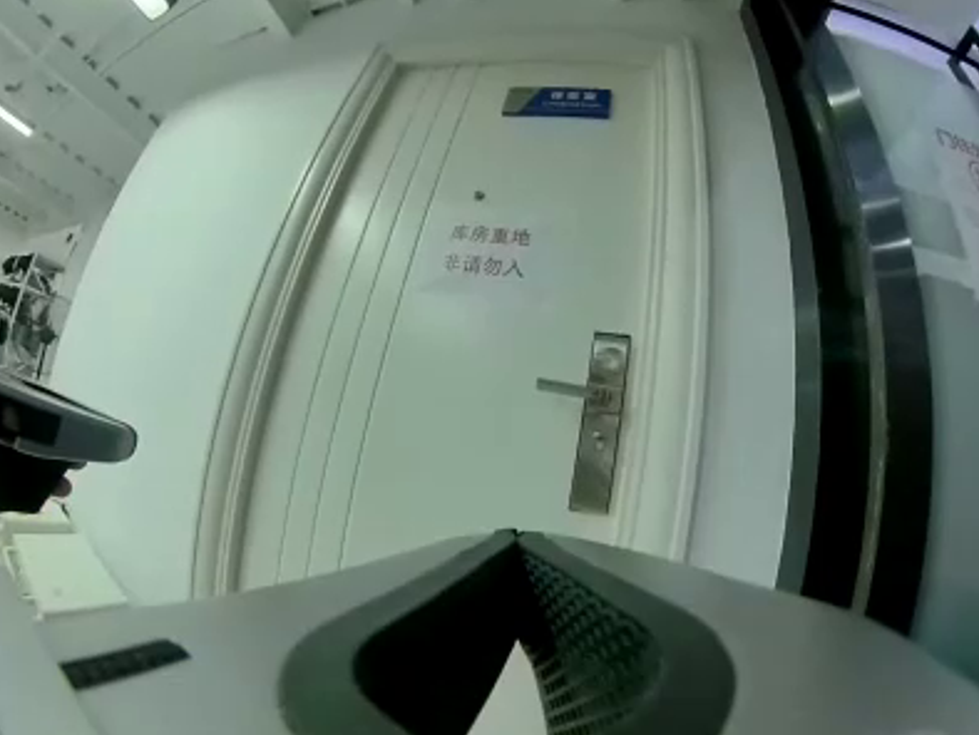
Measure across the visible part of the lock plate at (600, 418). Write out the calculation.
True span ≈ 33.7 cm
Edge pixels: (588, 509), (612, 335)
Apparent span = √((612 − 588)² + (509 − 335)²) = 176 px
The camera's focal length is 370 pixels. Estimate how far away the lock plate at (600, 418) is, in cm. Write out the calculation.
Distance = focal length × true span / apparent span = 370 × 33.7 / 176 = 70.8 cm
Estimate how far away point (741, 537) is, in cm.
56.7
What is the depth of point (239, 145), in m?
1.082
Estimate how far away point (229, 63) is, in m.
1.416
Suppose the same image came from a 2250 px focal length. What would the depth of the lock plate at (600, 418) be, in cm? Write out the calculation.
Distance = focal length × true span / apparent span = 2250 × 33.7 / 176 = 430.8 cm
